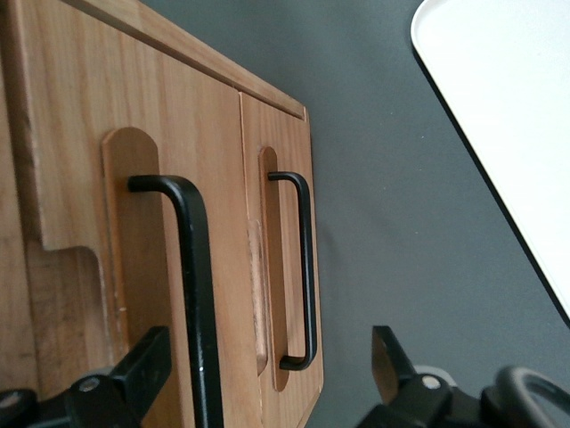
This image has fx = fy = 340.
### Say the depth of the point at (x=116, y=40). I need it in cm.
14.9 centimeters

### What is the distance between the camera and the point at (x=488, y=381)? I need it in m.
0.363 meters

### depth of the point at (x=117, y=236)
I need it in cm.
14.4 centimeters

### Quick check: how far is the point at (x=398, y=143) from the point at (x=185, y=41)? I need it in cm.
25.5 centimeters

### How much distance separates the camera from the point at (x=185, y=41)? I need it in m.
0.190 meters

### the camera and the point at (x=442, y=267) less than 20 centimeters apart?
no

